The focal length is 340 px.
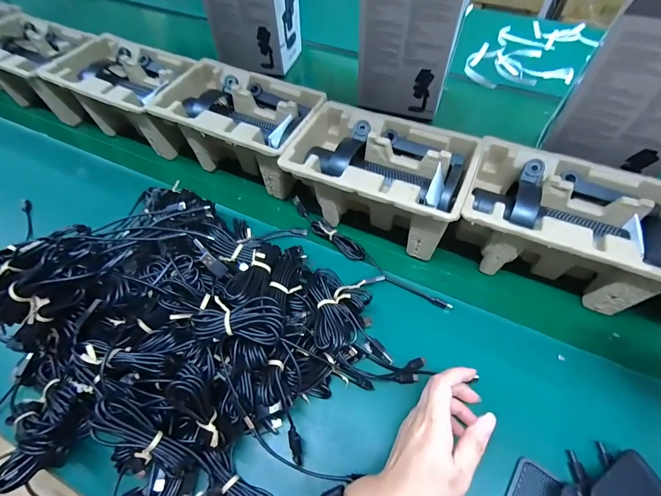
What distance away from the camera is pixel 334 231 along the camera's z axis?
466 millimetres

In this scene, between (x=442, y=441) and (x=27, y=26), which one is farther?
(x=27, y=26)

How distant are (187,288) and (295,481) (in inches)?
8.40

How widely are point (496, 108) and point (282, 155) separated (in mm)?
498

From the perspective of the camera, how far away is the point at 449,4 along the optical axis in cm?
46.8

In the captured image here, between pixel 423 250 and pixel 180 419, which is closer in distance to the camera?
pixel 180 419

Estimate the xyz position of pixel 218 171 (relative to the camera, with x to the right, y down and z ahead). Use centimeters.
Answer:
(-18.9, -12.9, 56.5)

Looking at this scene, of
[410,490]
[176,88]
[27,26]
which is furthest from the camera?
[27,26]

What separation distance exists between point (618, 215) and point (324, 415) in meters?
0.408

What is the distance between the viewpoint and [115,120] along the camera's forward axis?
600mm

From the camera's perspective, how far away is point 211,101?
1.633ft

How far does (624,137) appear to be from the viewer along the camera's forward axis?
0.441 metres

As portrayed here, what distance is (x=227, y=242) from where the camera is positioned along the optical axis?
1.267 ft

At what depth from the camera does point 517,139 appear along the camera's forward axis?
65.7cm

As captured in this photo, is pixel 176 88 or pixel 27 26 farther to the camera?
pixel 27 26

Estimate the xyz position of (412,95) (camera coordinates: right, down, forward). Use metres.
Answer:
(0.147, -0.272, 0.599)

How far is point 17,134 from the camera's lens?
597 millimetres

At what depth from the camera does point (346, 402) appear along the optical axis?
0.358 metres

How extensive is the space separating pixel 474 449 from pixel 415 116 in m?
0.548

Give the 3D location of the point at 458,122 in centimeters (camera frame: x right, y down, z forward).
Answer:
(25.9, -25.5, 67.9)

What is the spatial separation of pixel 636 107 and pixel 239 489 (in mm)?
610

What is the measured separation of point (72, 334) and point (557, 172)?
0.568m

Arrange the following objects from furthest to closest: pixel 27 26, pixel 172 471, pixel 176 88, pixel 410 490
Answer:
pixel 27 26, pixel 176 88, pixel 172 471, pixel 410 490
